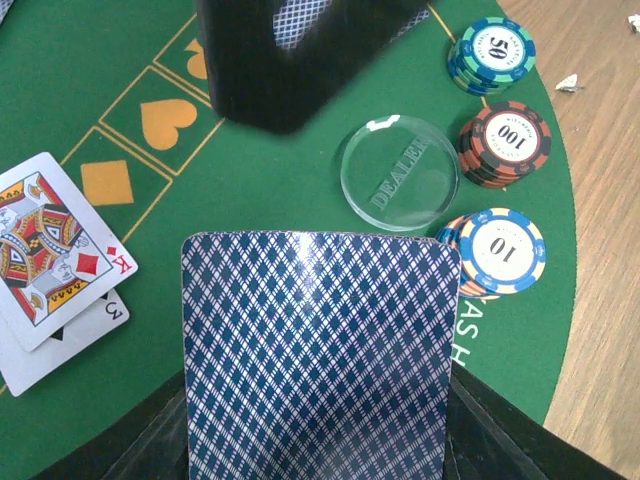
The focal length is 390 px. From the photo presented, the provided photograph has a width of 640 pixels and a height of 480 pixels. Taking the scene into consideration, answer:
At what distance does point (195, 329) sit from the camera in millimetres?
73

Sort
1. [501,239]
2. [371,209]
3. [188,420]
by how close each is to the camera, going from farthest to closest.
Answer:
1. [371,209]
2. [501,239]
3. [188,420]

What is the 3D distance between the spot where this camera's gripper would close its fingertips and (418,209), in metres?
0.125

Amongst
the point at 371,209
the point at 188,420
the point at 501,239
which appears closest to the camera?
the point at 188,420

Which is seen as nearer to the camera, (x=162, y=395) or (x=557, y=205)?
(x=162, y=395)

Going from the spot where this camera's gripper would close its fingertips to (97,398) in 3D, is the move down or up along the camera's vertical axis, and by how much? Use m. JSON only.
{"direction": "down", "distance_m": 0.038}

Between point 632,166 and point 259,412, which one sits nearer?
point 259,412

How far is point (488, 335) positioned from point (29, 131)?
10.25 inches

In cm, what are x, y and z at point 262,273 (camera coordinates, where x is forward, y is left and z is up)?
(7.2, 1.0, -0.5)

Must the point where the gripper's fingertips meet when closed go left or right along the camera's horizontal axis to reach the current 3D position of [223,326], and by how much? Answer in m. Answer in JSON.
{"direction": "left", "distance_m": 0.018}

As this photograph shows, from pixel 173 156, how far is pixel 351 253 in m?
0.164

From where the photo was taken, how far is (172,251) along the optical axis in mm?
196

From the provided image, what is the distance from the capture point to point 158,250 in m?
0.196

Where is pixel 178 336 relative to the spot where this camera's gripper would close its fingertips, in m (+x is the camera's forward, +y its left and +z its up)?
(0.092, 0.068, -0.010)

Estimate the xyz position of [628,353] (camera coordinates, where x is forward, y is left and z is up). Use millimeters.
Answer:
(191, -152, -54)

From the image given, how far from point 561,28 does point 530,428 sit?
0.255m

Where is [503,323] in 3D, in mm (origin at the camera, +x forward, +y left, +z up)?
(191, -90, -39)

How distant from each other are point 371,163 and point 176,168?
10.2 centimetres

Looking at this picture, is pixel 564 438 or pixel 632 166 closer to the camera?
pixel 564 438

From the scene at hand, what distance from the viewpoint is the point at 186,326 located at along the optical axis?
0.073 metres

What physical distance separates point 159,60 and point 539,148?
0.208m

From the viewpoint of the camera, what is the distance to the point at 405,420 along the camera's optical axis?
76 mm

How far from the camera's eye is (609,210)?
0.206 m

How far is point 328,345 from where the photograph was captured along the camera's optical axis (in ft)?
0.241

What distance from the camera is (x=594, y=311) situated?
195mm

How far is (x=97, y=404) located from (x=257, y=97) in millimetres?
180

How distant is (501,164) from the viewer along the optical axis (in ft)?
0.622
